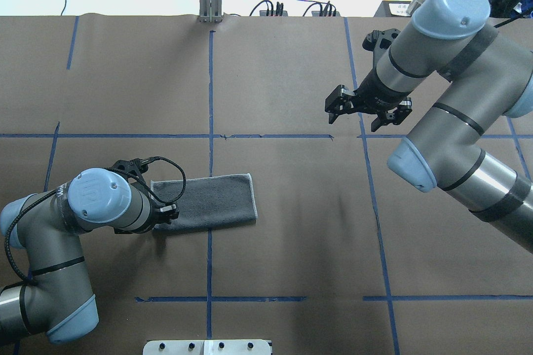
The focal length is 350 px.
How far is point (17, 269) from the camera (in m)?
0.774
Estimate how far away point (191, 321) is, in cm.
73.8
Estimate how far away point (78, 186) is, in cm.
47.9
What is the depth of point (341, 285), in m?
0.767
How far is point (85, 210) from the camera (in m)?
0.471
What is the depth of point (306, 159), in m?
0.880
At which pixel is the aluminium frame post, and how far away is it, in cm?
(210, 11), 99.0 cm
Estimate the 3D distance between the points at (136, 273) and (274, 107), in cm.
54.9
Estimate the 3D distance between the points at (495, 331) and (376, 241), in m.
0.296
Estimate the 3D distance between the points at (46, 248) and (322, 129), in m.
0.700
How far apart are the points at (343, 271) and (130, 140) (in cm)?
60.9
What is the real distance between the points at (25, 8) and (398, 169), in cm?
128.7
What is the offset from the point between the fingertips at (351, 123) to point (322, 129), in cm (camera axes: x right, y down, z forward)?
-1.0, -1.1, 17.2
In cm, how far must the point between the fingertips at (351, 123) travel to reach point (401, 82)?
20.1
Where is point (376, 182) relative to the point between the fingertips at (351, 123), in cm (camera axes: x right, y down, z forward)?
10.9, 12.6, 12.1
